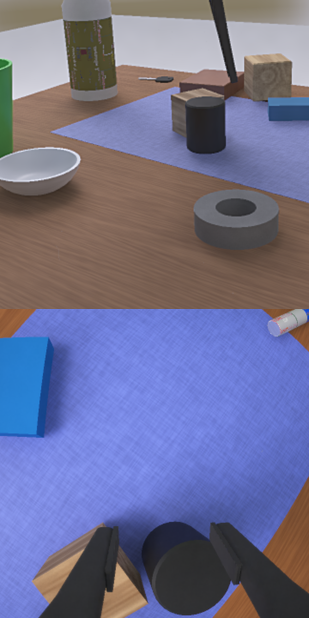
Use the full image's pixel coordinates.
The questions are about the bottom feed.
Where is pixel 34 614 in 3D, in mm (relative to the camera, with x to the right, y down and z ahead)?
(-84, 109, 168)

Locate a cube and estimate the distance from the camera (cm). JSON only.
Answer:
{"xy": [123, 587], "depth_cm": 13.5}

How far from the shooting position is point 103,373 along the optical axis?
0.179m

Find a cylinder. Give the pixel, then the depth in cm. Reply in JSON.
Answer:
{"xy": [183, 569], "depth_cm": 13.1}

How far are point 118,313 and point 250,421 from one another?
0.122m

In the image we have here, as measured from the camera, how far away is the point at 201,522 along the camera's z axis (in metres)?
0.187

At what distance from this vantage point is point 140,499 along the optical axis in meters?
0.181

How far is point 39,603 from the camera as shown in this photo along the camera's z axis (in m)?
0.169

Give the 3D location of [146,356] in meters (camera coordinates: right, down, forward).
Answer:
(-0.005, -0.073, 0.183)

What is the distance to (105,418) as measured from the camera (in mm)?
179

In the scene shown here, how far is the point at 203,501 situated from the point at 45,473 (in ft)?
0.347

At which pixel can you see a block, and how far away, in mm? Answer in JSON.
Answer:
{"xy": [19, 387], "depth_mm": 152}

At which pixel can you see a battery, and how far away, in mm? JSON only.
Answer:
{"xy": [289, 321], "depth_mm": 187}

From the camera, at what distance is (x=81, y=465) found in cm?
17.6

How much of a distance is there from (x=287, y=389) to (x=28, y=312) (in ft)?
0.674

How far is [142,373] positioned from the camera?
18.3 cm

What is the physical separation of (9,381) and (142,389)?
0.283ft

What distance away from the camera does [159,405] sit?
18.4cm
